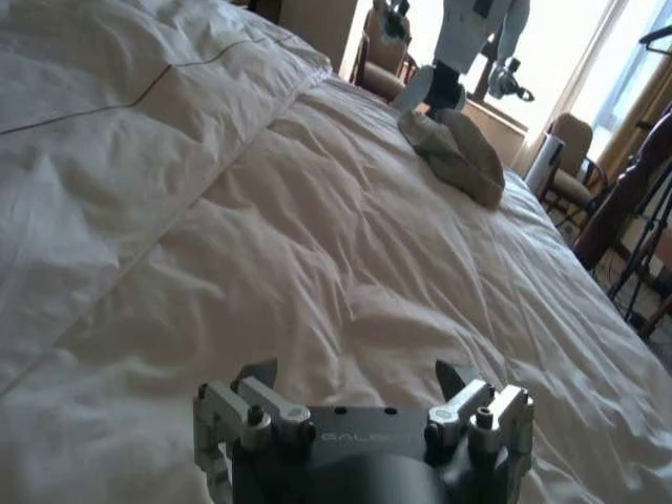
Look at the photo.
- nearer to lens (the point at [43, 248] / the duvet at [210, 242]): The point at [43, 248]
- the duvet at [210, 242] to the point at [562, 207] dist: 434.0 centimeters
- depth reading for the point at [290, 217]: 60.5 centimeters
- the point at [7, 395] camera distance: 26.5 centimeters
- the point at [572, 267] depth estimate: 101.4 centimeters
- nearer of the point at [323, 45] and the point at [562, 207]: The point at [323, 45]
- lens-to-point at [487, 120] distance: 426.5 centimeters
